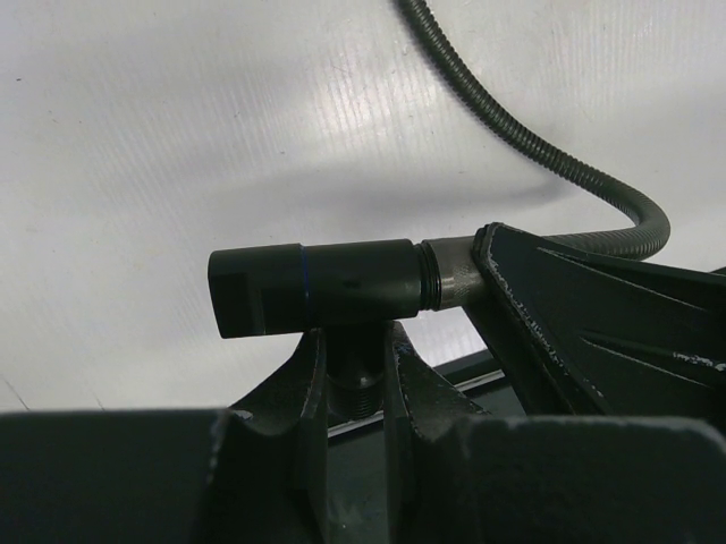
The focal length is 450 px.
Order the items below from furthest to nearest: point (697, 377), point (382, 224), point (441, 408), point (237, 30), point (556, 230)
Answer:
1. point (556, 230)
2. point (382, 224)
3. point (237, 30)
4. point (697, 377)
5. point (441, 408)

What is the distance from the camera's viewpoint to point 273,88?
0.238 metres

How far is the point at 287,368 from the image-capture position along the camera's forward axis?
0.102 m

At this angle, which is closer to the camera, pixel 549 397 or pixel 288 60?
pixel 549 397

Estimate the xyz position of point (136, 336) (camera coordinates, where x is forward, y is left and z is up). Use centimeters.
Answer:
(28.0, 14.5, -3.6)

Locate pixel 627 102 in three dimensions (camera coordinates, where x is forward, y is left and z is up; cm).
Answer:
(27.9, -16.6, 11.2)

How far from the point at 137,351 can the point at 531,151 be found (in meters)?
0.278

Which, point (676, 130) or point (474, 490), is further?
point (676, 130)

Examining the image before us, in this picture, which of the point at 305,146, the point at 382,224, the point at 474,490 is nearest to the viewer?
the point at 474,490

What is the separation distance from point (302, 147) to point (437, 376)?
19.0 cm

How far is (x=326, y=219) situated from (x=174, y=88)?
10.7cm

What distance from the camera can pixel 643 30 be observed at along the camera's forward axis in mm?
263

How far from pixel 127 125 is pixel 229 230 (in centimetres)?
7.6

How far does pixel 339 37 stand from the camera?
234 millimetres

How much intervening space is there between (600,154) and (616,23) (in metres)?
0.076

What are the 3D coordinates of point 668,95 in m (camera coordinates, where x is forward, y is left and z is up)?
(0.282, -0.194, 0.118)

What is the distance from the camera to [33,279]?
0.255 meters

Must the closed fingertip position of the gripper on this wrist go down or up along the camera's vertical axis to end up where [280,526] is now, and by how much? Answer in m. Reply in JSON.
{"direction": "down", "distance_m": 0.017}

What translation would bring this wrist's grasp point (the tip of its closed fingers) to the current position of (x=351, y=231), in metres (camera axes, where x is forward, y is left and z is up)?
(0.129, 0.008, 0.047)

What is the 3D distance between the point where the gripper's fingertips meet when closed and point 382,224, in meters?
0.141

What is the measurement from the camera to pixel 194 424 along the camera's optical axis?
0.113ft

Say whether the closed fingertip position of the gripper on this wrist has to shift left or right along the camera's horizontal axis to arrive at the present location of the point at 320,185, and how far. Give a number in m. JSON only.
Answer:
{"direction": "left", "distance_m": 0.025}

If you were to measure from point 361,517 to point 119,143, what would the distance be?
13.23 inches

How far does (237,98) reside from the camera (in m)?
0.237

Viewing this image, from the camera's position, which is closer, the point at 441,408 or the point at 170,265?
the point at 441,408

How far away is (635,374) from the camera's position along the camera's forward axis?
111 millimetres

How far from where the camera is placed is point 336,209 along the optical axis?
10.66 inches
